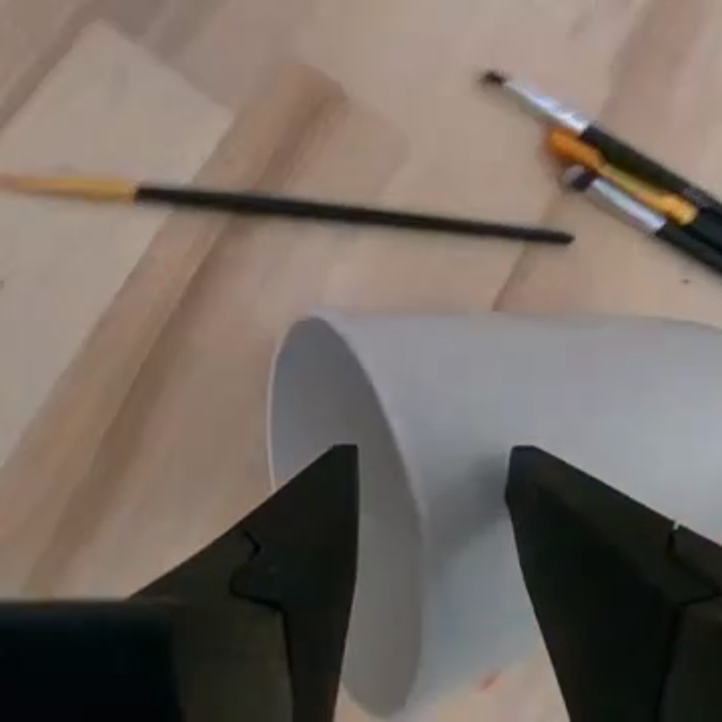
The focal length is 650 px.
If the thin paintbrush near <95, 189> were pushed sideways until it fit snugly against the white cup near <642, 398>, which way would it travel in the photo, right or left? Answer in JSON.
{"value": "right"}
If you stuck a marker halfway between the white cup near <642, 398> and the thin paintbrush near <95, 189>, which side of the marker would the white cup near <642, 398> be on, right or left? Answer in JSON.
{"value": "right"}
